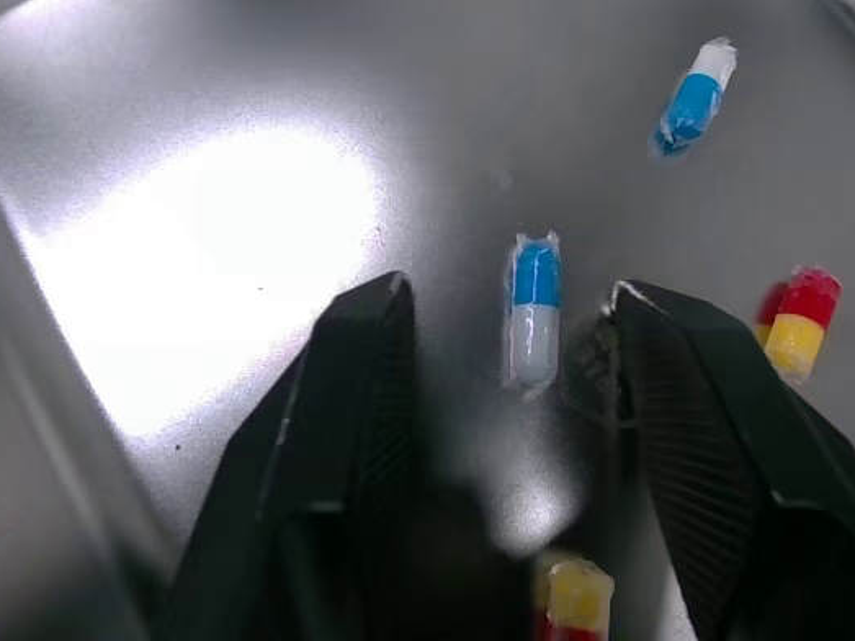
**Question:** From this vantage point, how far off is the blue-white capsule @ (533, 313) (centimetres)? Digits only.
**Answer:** 10.6

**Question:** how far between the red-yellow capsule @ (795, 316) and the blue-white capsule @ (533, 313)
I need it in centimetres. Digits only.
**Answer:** 4.8

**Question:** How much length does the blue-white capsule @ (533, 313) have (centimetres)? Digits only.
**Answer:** 2.6

